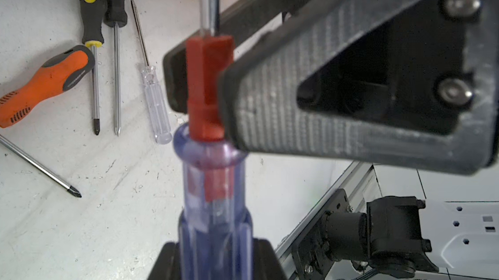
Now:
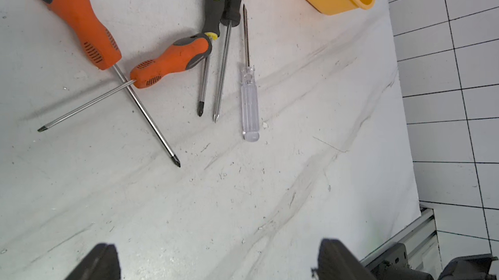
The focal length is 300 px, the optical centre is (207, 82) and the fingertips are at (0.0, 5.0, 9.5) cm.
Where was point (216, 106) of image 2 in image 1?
[115, 119]
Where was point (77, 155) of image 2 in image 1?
out of view
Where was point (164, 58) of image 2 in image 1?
[31, 85]
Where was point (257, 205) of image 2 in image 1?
[184, 204]
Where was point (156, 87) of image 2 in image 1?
[30, 119]
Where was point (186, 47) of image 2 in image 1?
[58, 67]
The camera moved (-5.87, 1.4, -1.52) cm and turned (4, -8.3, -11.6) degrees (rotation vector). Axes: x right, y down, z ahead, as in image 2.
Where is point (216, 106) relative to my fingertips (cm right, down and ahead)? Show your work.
In image 1: (115, 119)
Lens distortion: small
Without the rotation = (115, 119) rotated by (-4, 8.3, 11.6) degrees = (153, 124)
Disparity in x = 153 − 216 = -63 px
Pixels from centre = 153 − 207 = -54 px
Depth = (focal length × move right − pixels from centre × move ahead) / disparity = (300 × (-5.87) − (-54) × (-1.52)) / (-63) = (-1761 − 82.08) / (-63) = -1843.08 / (-63) = 29.3 cm
Right of the camera = (x − centre x) × depth / focal length = (216 − 207) × 29.3 / 300 = 0.9 cm
Down from the camera = (y − centre y) × depth / focal length = (106 − 82) × 29.3 / 300 = 2.3 cm
Offset = (right, down, depth) − fingertips = (0.9, 2.3, 29.3) − (0.0, 5.0, 9.5) = (0.9, -2.7, 19.8) cm
Is that point where the fingertips would close? no
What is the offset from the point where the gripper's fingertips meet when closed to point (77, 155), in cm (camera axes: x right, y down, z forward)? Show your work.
In image 1: out of view, so can't triangulate
Depth by eye ≈ 20.9 cm
Right of the camera ≈ -9.1 cm
Down from the camera ≈ 4.8 cm
Offset = (right, down, depth) − fingertips = (-9.1, 4.8, 20.9) − (0.0, 5.0, 9.5) = (-9.1, -0.2, 11.4) cm
Is that point where the fingertips would close? no
